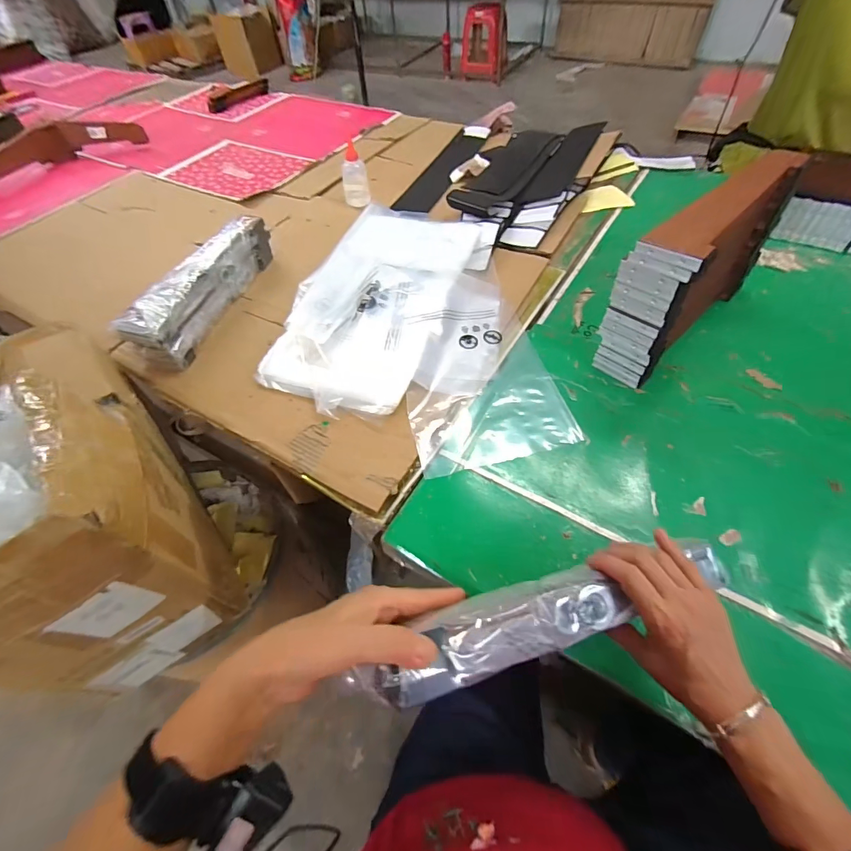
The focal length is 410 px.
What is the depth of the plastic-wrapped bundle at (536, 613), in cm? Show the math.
Endpoints: (355, 687), (711, 548)
Actual span ~ 33.4 cm
Apparent span = sqrt((711 - 355)**2 + (687 - 548)**2) = 382 px
Depth = focal length * actual span / apparent span = 410 * 33.4 / 382 = 35.8 cm
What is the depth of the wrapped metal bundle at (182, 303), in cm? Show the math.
Endpoints: (266, 229), (140, 355)
Actual span ~ 34.3 cm
Apparent span = sqrt((266 - 140)**2 + (355 - 229)**2) = 178 px
Depth = focal length * actual span / apparent span = 410 * 34.3 / 178 = 79.0 cm
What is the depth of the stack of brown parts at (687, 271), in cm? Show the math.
Endpoints: (593, 366), (807, 156)
Actual span ~ 46.5 cm
Apparent span = sqrt((807 - 593)**2 + (366 - 156)**2) = 300 px
Depth = focal length * actual span / apparent span = 410 * 46.5 / 300 = 63.5 cm
